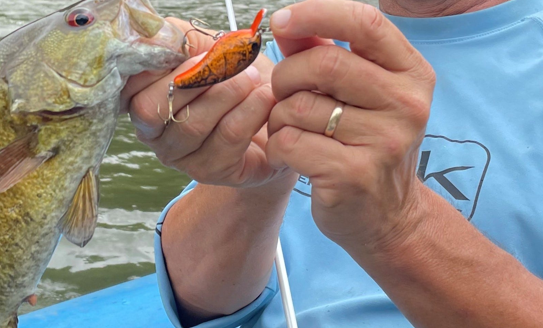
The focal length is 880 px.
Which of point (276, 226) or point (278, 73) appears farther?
point (276, 226)

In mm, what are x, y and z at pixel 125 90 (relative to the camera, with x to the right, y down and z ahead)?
(-277, -138, 1630)

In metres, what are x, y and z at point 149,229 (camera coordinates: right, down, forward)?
(-0.85, 0.45, 6.06)

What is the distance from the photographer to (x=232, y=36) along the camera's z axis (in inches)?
56.5

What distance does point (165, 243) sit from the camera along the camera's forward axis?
220 cm

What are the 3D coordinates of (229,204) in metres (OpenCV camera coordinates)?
(-0.10, 0.09, 1.95)

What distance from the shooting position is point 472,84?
2172mm

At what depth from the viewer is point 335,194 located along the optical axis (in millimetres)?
1347

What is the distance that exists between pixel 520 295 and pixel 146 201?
5.19 metres

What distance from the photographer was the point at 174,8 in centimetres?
1387

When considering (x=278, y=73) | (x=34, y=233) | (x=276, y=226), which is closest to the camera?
(x=278, y=73)

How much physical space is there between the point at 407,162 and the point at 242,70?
0.31 m

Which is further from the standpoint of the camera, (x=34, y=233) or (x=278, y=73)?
(x=34, y=233)

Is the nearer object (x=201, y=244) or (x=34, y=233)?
(x=34, y=233)

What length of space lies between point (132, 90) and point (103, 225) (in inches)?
179

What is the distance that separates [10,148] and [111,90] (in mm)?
218

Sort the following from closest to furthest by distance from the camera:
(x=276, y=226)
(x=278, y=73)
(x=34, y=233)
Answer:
1. (x=278, y=73)
2. (x=34, y=233)
3. (x=276, y=226)

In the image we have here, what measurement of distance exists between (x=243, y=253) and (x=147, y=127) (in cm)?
55

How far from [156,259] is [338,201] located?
950 millimetres

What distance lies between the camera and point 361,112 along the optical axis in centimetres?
133

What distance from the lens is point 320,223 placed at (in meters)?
1.44

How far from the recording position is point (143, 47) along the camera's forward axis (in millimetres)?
1599

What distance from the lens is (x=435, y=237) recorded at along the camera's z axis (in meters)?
1.45
